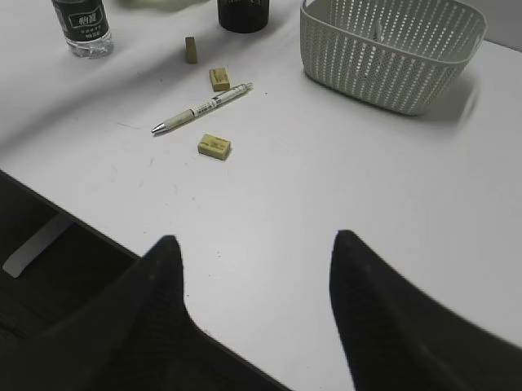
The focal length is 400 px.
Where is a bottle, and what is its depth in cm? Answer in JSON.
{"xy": [82, 24], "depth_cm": 50.4}
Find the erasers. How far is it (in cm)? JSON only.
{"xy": [214, 147], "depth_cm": 43.9}
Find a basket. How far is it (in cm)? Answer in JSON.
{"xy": [391, 53], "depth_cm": 43.6}
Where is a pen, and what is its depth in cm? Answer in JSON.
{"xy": [202, 108], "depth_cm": 48.1}
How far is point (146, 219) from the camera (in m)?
0.39
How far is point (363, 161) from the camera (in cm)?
44.9
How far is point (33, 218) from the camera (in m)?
1.17
